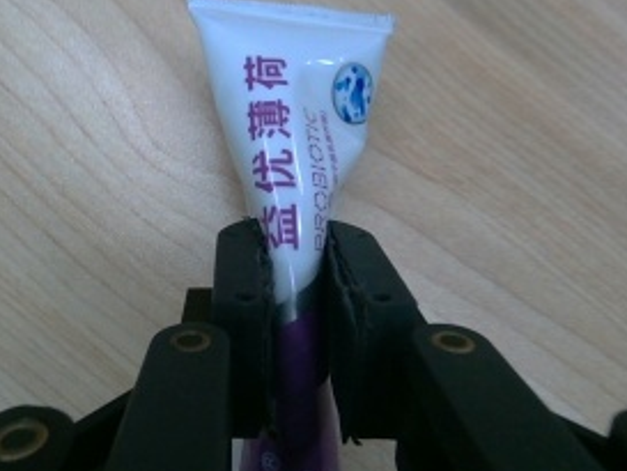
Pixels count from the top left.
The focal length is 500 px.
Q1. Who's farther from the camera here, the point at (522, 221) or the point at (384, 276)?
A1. The point at (522, 221).

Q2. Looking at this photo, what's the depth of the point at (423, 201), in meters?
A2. 0.134 m.

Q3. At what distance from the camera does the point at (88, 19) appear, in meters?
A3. 0.126 m.

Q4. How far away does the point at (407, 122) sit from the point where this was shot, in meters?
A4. 0.136 m.

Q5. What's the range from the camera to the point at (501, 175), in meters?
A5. 0.139 m.

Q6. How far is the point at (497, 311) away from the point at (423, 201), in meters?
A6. 0.033 m.

